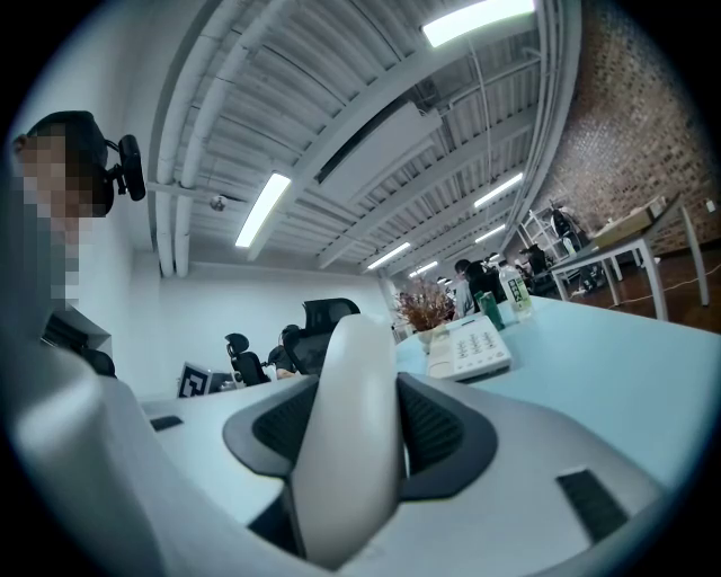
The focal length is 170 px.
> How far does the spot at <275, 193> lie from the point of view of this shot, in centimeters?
148.5 cm
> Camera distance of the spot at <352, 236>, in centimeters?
341.4 cm
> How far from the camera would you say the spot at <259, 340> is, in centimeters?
254.4 cm
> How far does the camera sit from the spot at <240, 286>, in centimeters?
261.4 cm
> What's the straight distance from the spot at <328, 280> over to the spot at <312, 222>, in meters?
1.581 m
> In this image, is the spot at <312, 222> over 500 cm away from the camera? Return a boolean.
false
